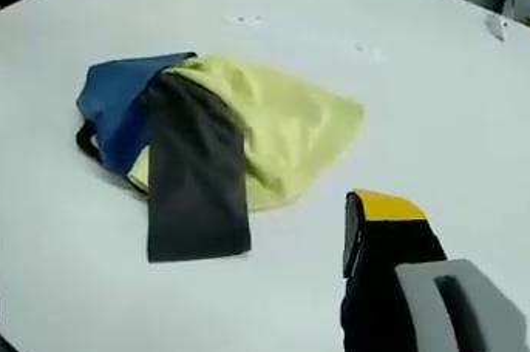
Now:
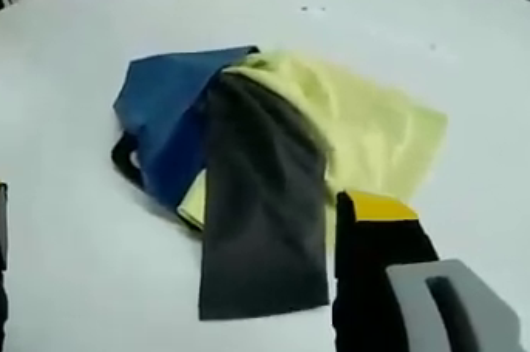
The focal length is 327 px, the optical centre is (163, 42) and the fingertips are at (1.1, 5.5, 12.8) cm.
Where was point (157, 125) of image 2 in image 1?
[111, 114]
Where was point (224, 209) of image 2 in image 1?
[163, 174]
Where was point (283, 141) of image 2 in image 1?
[208, 123]
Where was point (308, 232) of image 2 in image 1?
[230, 191]
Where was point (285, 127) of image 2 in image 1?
[209, 112]
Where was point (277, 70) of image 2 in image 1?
[209, 70]
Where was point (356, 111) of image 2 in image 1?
[276, 103]
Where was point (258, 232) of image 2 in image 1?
[191, 192]
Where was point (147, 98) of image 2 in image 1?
[103, 94]
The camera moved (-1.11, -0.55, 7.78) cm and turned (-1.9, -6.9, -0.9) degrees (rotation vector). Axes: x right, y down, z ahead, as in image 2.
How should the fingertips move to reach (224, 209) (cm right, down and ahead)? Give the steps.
Same point in image 1: (163, 174)
Lens distortion: too large to triangulate
Estimated depth ≈ 20.6 cm
Right of the camera ≈ 4.3 cm
Down from the camera ≈ 11.7 cm
From the fingertips = (right, down, depth) − fingertips = (4.3, 11.7, 20.6) − (1.1, 5.5, 12.8) = (3.2, 6.2, 7.8) cm
Between the fingers? no
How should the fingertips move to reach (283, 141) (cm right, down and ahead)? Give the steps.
Same point in image 1: (208, 123)
Lens distortion: too large to triangulate
Estimated depth ≈ 22.6 cm
Right of the camera ≈ 9.0 cm
Down from the camera ≈ 7.4 cm
From the fingertips = (right, down, depth) − fingertips = (9.0, 7.4, 22.6) − (1.1, 5.5, 12.8) = (7.9, 1.9, 9.8) cm
Between the fingers? no
